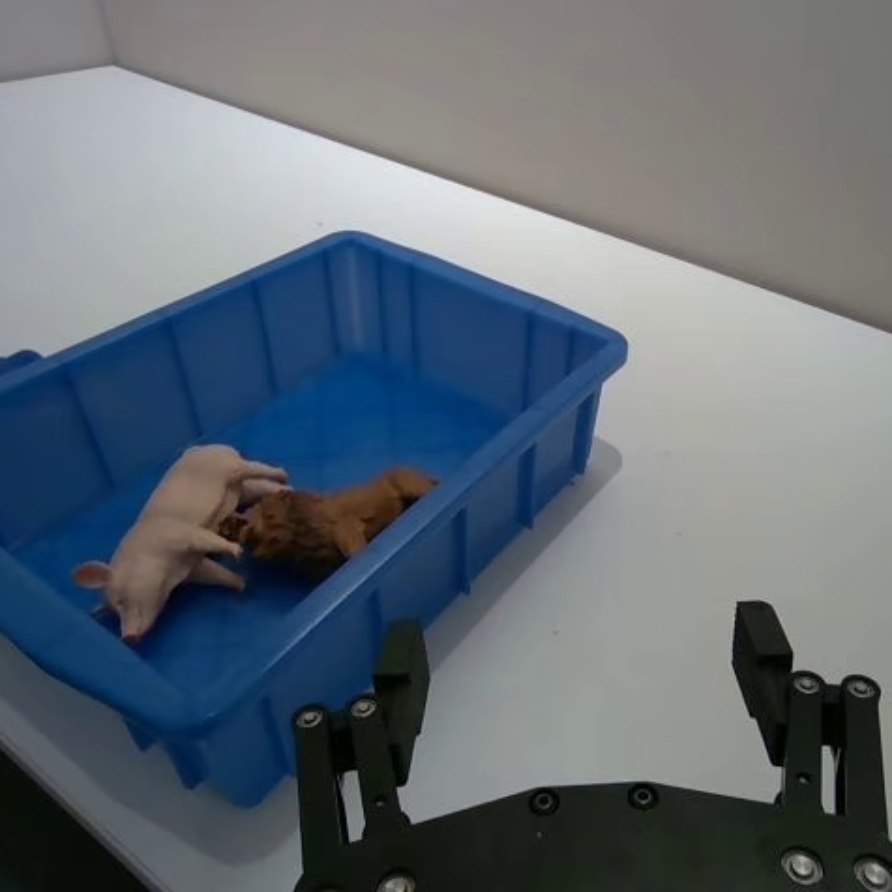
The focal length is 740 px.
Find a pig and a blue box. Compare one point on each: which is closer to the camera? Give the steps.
Pig: pixel (169, 546), depth ≈ 27.7 cm
Blue box: pixel (356, 356), depth ≈ 42.7 cm
Depths: 27.7 < 42.7
Closer to the camera: pig
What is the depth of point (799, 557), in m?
0.347
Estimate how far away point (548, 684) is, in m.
0.284
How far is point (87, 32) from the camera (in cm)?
75.1
